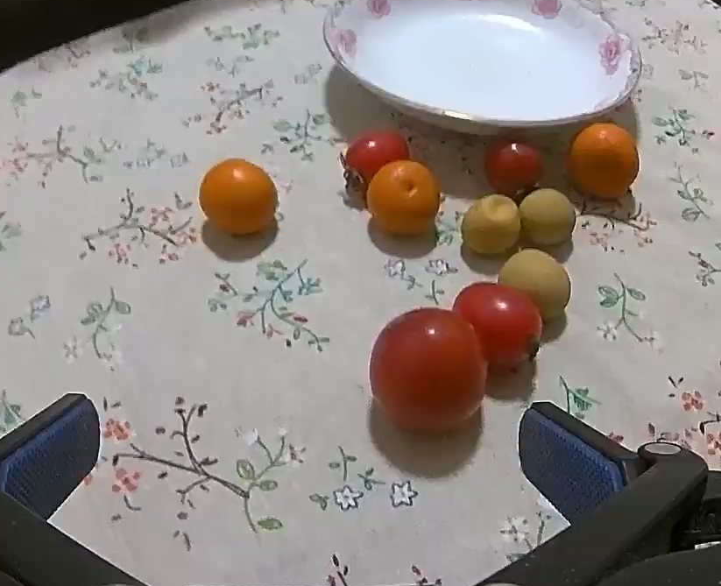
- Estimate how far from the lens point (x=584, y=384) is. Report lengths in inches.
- 9.6 inches
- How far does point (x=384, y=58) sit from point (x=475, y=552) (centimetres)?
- 28.2 centimetres
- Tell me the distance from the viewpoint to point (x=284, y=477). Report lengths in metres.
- 0.219 metres
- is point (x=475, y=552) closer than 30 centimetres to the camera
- Yes
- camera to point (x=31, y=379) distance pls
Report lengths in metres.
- 0.237 metres
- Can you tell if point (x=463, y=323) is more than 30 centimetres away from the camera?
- No
